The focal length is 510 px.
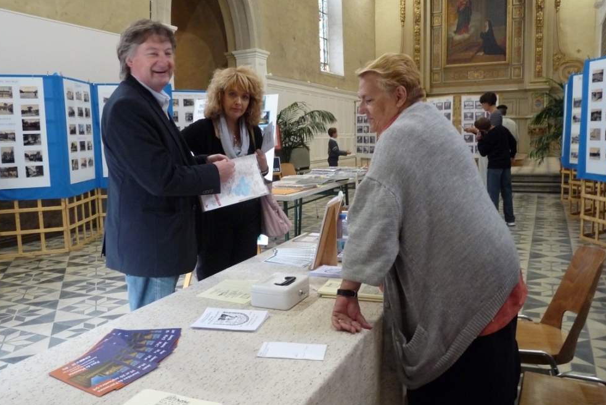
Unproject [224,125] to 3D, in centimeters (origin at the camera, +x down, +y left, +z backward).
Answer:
(-39, 41, -262)

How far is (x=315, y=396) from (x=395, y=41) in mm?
18137

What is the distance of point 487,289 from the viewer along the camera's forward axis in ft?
4.94

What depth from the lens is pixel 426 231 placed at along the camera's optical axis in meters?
1.48

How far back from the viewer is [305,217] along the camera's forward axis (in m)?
8.51

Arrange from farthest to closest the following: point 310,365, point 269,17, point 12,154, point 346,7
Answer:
point 346,7
point 269,17
point 12,154
point 310,365

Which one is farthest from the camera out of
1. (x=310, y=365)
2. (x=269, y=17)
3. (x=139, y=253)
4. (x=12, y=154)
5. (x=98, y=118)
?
(x=269, y=17)

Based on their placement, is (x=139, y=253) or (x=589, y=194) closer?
(x=139, y=253)

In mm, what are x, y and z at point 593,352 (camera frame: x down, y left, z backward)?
(946, -1834, -3241)

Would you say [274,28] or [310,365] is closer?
[310,365]

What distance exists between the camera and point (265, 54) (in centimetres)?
1098

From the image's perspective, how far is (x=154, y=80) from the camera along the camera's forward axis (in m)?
1.94

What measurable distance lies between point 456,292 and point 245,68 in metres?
1.60

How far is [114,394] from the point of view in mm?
1248

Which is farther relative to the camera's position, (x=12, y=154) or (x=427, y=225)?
(x=12, y=154)

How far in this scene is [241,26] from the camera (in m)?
10.7

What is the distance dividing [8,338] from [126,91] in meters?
2.65

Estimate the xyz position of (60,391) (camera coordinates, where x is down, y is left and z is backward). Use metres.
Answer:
(0.47, 0.60, -1.25)

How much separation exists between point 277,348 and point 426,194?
0.62 meters

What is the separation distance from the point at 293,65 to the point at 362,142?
2597 millimetres

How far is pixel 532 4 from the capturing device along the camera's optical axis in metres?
16.3

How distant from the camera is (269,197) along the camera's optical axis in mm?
2694

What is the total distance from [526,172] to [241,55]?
744 centimetres
